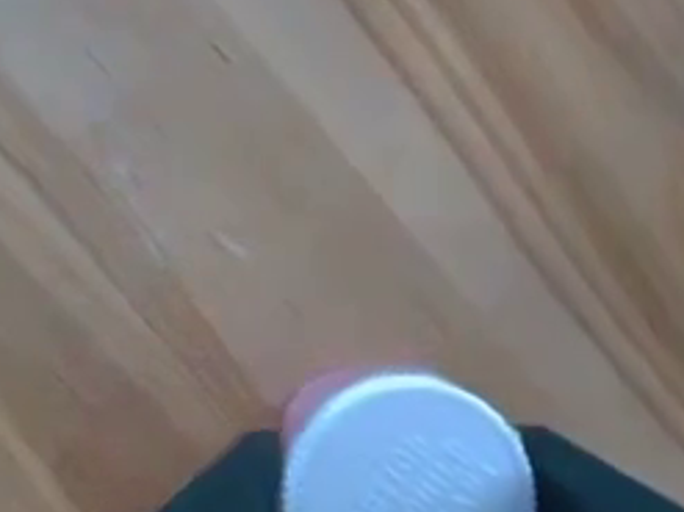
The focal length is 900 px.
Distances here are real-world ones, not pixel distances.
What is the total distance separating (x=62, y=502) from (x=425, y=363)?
0.214 feet

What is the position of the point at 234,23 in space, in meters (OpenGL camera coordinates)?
(-0.019, 0.039, -0.156)

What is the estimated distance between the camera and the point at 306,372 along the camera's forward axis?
5.99 inches

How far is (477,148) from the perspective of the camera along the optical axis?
0.16 metres

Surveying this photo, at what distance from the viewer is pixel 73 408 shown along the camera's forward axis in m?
0.15

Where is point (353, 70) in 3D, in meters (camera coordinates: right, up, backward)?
(0.002, 0.032, -0.157)

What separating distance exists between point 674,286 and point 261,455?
0.10 meters

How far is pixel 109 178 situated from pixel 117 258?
1.4 cm

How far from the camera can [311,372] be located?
0.500 feet

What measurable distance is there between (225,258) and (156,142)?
0.075ft

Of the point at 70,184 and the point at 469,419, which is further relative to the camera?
the point at 70,184

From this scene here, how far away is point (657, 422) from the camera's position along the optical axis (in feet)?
0.52

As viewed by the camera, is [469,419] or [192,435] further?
[192,435]

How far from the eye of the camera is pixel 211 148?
0.503ft

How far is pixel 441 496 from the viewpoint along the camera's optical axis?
9.1 cm

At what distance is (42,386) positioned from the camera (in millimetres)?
147

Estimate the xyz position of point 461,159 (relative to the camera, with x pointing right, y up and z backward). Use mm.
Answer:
(21, 17, -159)

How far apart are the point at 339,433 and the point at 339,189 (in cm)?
7.1

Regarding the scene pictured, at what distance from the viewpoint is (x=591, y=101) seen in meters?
0.16
